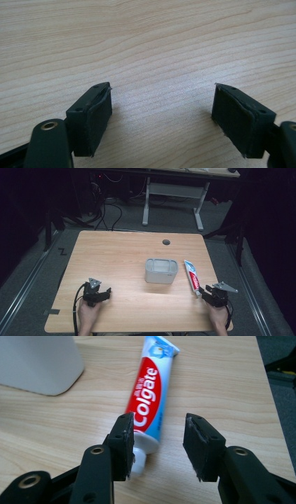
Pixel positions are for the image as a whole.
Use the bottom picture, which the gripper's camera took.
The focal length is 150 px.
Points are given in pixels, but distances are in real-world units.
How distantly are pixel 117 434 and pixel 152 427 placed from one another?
0.049m

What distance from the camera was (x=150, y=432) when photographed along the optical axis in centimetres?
11.9

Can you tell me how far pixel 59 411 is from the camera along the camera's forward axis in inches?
7.03

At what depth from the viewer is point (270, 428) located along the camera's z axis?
0.158 metres

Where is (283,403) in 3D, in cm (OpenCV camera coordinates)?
(86.3, -10.8, 97.8)

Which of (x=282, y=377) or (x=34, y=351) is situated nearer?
(x=34, y=351)

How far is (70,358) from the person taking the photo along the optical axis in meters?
0.185

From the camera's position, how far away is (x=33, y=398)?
0.192m

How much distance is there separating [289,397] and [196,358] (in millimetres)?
1149

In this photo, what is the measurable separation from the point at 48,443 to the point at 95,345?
181 mm

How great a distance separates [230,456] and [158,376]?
4.24 inches

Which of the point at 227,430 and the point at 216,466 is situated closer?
the point at 216,466

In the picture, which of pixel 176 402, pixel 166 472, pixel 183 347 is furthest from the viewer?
pixel 183 347

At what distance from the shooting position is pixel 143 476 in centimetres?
13.5

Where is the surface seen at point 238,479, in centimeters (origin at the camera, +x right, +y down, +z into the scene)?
(3.3, 2.2, 5.6)

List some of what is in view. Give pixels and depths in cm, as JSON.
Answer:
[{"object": "grey container", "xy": [36, 362], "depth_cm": 15.1}]

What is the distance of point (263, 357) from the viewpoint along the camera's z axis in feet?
4.014

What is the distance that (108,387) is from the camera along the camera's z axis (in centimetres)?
19.8
